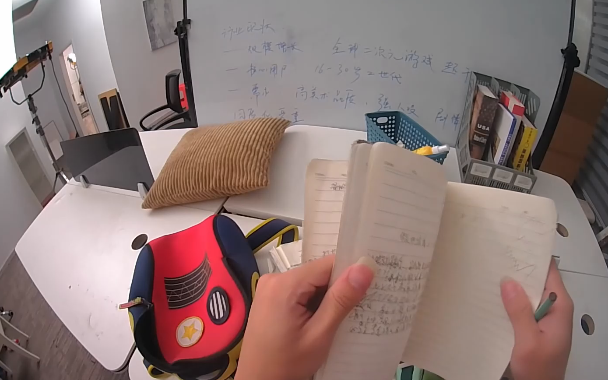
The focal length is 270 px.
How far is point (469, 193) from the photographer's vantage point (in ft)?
0.70

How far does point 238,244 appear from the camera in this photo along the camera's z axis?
1.637 feet

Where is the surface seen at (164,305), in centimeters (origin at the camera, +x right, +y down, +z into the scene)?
(-26.6, 20.4, 41.7)

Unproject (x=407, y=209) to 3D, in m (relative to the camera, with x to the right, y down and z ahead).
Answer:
(0.071, 0.012, 0.177)

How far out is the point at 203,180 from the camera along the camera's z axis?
674 millimetres

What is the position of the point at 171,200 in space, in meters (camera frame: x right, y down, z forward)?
(-0.380, 0.020, 0.704)

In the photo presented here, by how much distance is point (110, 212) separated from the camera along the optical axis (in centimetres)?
74.1

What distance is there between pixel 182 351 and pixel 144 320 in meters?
0.08

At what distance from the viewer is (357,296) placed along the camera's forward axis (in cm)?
15.9

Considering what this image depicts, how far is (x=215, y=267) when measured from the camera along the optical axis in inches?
16.89

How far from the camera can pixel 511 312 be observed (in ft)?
0.49

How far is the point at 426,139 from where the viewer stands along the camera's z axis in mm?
728

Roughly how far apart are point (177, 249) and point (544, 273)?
59.0 cm

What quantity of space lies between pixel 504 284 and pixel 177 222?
73.1 cm

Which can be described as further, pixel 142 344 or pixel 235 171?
pixel 235 171

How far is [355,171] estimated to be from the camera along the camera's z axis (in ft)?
0.57

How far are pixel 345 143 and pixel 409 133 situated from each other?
0.929 ft

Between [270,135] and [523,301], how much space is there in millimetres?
743

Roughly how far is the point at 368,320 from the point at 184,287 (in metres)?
0.42
